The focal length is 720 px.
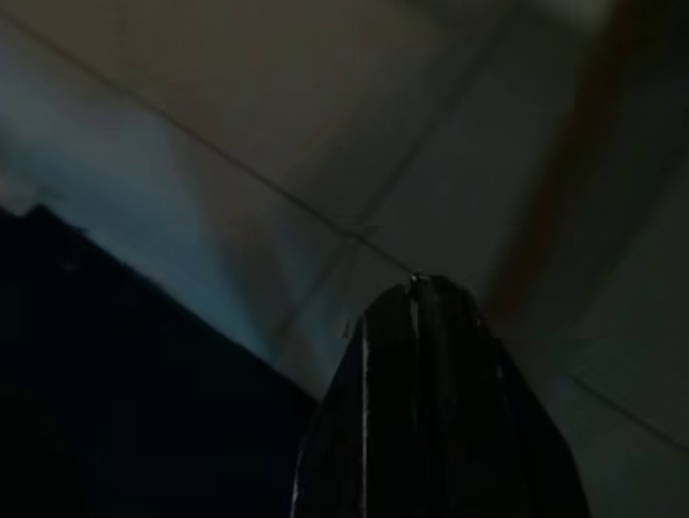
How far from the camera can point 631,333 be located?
2.832 feet

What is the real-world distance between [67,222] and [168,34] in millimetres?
295

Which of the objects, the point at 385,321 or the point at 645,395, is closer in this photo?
the point at 385,321

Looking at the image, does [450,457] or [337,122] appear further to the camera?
[337,122]

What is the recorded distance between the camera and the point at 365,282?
33.34 inches

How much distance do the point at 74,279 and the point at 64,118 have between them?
0.214m

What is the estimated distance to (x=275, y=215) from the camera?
2.821ft

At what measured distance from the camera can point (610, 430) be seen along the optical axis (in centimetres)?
82.6

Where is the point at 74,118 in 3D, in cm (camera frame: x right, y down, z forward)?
(-33.3, -17.3, 86.5)

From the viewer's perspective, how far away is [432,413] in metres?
0.078

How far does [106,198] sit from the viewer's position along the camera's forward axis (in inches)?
32.78

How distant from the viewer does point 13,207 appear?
2.653 feet

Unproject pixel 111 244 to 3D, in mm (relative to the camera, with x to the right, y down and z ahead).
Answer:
(-266, -17, 813)

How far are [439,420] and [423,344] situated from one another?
0.012m

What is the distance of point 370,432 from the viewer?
3.02 inches

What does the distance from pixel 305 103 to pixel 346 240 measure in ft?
0.651

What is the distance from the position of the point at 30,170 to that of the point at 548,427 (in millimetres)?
851

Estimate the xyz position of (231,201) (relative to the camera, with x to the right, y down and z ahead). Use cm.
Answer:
(-13.7, -6.9, 85.7)

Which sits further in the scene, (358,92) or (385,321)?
(358,92)

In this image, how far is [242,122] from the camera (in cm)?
89.8

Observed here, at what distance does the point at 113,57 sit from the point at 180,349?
0.399 m
